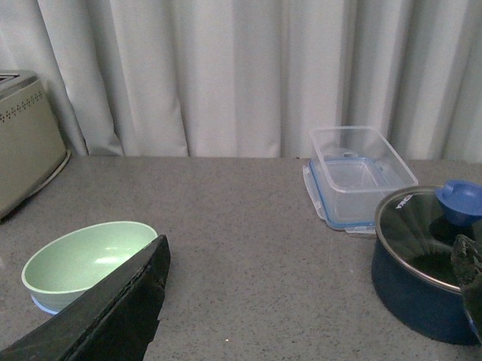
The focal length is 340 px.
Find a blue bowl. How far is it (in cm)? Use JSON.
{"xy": [41, 304], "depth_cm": 32.8}
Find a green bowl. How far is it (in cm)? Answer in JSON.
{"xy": [83, 257], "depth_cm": 41.6}
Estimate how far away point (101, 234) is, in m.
0.425
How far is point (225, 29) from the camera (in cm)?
57.6
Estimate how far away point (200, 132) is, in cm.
68.2
